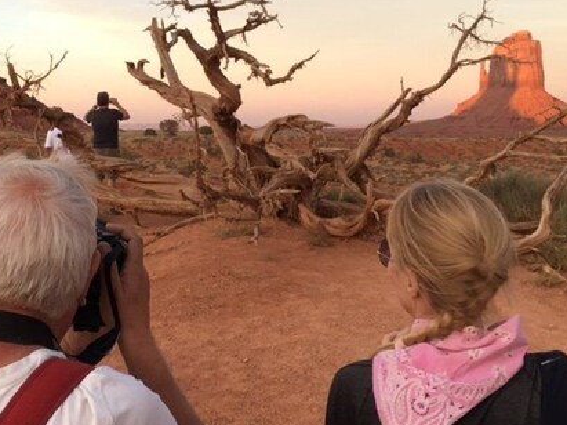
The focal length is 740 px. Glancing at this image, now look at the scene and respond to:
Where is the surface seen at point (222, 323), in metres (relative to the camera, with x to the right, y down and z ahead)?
(-0.57, 1.02, 6.87)

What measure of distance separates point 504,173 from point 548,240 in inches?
172

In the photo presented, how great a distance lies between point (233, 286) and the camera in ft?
25.5

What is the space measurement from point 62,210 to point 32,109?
8571mm

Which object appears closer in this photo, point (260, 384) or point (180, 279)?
point (260, 384)

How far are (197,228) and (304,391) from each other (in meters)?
4.87

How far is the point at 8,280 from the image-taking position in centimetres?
145

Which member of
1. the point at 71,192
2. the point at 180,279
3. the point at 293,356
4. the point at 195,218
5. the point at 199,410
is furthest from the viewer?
the point at 195,218

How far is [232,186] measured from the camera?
9880 mm

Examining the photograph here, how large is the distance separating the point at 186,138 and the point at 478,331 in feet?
173

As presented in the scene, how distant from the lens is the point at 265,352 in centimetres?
626

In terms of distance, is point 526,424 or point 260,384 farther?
point 260,384

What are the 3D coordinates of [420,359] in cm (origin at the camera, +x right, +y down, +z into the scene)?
(31, 34, 180)

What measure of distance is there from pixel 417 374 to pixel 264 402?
3780mm

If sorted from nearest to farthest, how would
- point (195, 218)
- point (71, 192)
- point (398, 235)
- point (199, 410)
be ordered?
point (71, 192) < point (398, 235) < point (199, 410) < point (195, 218)

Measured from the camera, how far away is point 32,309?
4.88ft

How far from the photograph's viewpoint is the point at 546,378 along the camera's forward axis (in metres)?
1.74

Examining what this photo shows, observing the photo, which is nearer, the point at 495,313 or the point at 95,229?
the point at 95,229

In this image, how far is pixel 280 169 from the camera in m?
9.86

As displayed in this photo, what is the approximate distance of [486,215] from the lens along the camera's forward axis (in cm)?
183

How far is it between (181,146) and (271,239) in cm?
3753

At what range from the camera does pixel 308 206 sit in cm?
1022

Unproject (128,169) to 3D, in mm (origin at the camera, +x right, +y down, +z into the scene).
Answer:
(-2340, -653, 11025)
